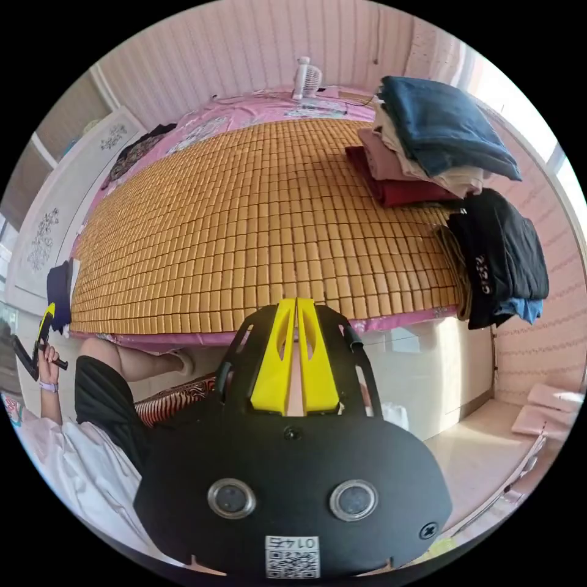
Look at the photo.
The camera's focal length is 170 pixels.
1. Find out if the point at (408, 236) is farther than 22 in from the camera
No
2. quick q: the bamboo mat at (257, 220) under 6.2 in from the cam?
No
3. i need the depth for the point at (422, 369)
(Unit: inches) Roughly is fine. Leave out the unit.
27
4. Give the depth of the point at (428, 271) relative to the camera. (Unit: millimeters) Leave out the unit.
255
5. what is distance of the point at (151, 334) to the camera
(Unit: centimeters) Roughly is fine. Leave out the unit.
27
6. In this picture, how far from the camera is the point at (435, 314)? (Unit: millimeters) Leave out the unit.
247
